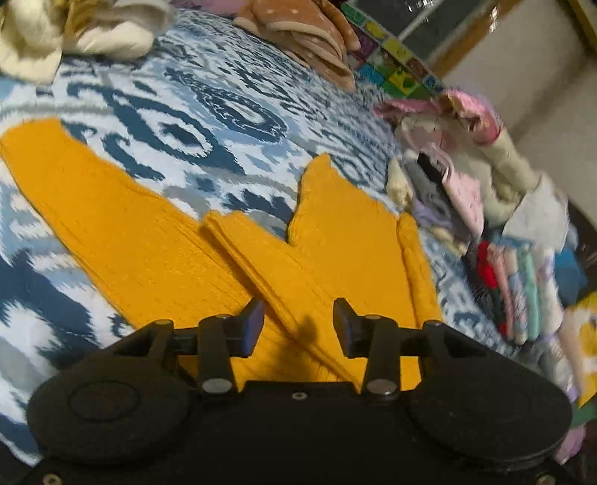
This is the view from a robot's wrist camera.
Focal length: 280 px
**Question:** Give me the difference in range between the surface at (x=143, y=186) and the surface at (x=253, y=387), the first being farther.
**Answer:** The surface at (x=143, y=186) is more remote from the camera than the surface at (x=253, y=387) by 111 millimetres.

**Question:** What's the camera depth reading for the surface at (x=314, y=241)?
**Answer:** The surface at (x=314, y=241) lies at roughly 260 millimetres from the camera.

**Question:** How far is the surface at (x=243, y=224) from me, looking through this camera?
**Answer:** From where the picture was taken, the surface at (x=243, y=224) is about 192 millimetres away.

